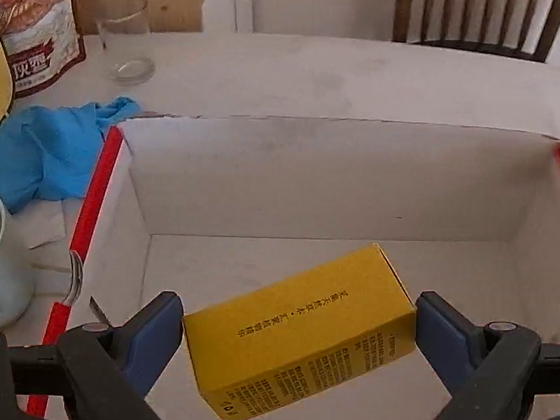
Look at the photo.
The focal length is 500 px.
Which way should the camera turn, right or left, for the blue cloth near <52, 151> to leave the frame before whatever is at the centre of the current view does?
Options: right | left
=> right
If this photo were flipped top to bottom, which half would the part of the blue cloth near <52, 151> appear in, right or left?
Options: right | left
=> left
